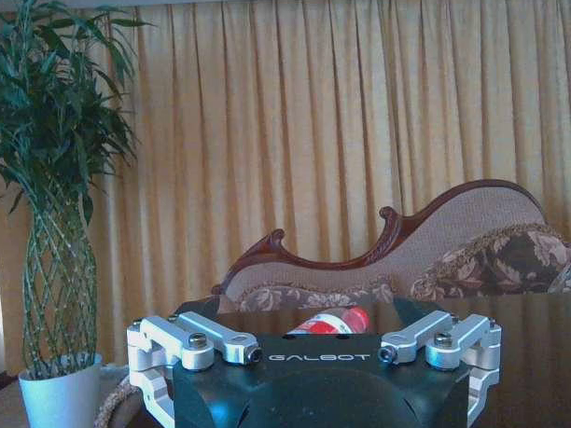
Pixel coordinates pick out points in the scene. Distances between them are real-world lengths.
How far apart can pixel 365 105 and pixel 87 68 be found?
1.565 metres

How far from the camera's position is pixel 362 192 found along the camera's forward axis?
2311 millimetres

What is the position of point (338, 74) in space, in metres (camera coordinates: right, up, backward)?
(0.335, 0.888, -2.326)

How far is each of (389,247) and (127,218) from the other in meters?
1.609

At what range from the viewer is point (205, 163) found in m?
2.337

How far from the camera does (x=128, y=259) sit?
231.6 cm

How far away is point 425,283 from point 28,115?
1.807 metres

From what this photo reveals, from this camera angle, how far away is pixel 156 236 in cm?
233.0

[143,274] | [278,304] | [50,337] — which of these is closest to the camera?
[278,304]

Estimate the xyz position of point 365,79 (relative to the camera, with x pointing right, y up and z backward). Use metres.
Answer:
(0.505, 0.850, -2.316)

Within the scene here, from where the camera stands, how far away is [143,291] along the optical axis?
2324 mm

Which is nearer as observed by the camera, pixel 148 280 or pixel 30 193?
pixel 30 193

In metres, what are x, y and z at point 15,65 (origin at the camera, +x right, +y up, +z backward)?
(-1.144, 0.628, -1.556)

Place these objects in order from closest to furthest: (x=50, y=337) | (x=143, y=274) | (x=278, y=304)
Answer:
(x=278, y=304) → (x=50, y=337) → (x=143, y=274)

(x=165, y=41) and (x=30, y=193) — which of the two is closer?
(x=30, y=193)

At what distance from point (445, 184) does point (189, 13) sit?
1.969 metres

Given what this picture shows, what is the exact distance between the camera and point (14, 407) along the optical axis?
2.005 m

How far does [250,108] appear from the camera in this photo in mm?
2335

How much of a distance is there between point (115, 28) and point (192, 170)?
981 mm

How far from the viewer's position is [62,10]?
168.6 cm

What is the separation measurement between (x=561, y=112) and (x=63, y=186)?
9.587 feet

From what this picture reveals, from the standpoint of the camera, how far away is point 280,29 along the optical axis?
2.334 meters

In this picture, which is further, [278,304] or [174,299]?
[174,299]
